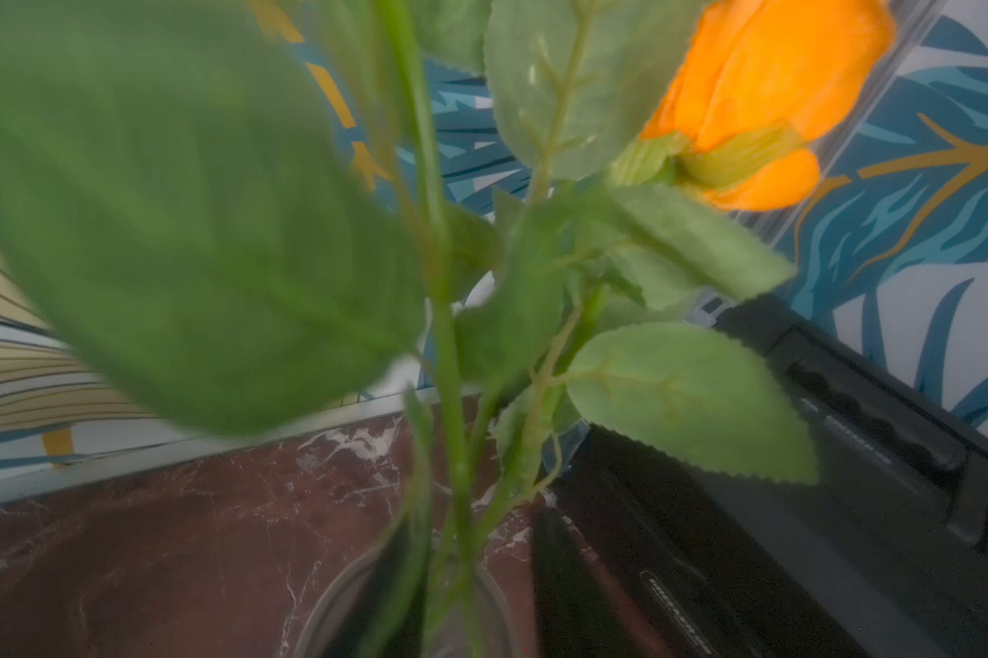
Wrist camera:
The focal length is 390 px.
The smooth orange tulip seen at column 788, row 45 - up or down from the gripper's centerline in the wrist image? Up
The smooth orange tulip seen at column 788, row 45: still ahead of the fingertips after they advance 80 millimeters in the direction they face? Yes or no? No
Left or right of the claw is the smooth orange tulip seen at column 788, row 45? Right
